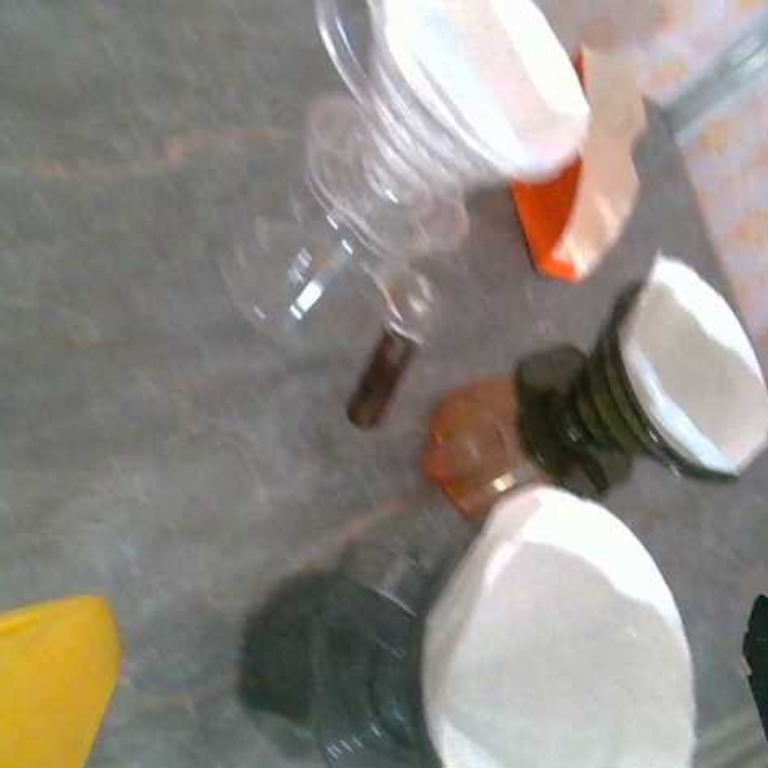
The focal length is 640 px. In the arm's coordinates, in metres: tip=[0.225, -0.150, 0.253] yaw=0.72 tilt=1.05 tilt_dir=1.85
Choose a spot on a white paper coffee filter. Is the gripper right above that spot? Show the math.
White paper coffee filter: pixel (559, 651)
Going straight down, the gripper lands at: (99, 675)
Gap right in the image ~ 0.093 m
Gap up in the image ~ 0.004 m
Image right, in the arm's axes = (cos(yaw), sin(yaw)) = (cos(0.72), sin(0.72)) = (0.752, 0.659)
Image up, in the arm's axes = (-sin(yaw), cos(yaw)) = (-0.659, 0.752)
Move = gap right * image right + gap up * image up = 0.093 * (0.752, 0.659) + 0.004 * (-0.659, 0.752) = (0.067, 0.064) m
Goal = tip + move = (0.225, -0.150) + (0.067, 0.064) = (0.292, -0.086) m
Length of the move = sqrt(0.067**2 + 0.064**2) = 0.093 m
Lined up (within 0.02 m)? 0.093 >= 0.02, so no
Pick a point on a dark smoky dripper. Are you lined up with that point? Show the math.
Dark smoky dripper: pixel (349, 684)
Going straight down, the gripper lands at: (99, 675)
Gap right in the image ~ 0.069 m
Gap up in the image ~ -0.003 m
Image right, in the arm's axes = (cos(yaw), sin(yaw)) = (cos(0.72), sin(0.72)) = (0.752, 0.659)
Image up, in the arm's axes = (-sin(yaw), cos(yaw)) = (-0.659, 0.752)
Move = gap right * image right + gap up * image up = 0.069 * (0.752, 0.659) + (-0.003) * (-0.659, 0.752) = (0.054, 0.043) m
Goal = tip + move = (0.225, -0.150) + (0.054, 0.043) = (0.279, -0.107) m
Length of the move = sqrt(0.054**2 + 0.043**2) = 0.069 m
Lined up (within 0.02 m)? 0.069 >= 0.02, so no
